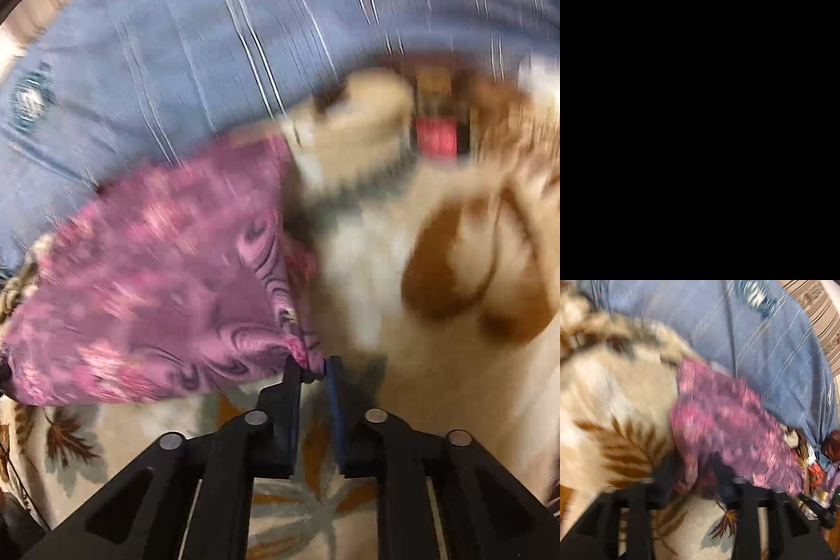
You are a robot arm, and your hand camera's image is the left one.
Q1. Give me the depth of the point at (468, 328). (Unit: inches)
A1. The depth is 4.9 inches.

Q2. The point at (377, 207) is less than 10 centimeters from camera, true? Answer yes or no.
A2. No

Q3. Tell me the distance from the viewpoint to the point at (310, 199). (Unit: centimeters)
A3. 22.2 centimeters, roughly.

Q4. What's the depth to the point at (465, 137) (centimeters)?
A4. The camera is 20.2 centimeters from the point at (465, 137).

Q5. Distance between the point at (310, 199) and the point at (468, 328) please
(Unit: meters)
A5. It's about 0.156 meters.

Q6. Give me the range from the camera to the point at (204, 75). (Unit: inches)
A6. 10.9 inches, roughly.

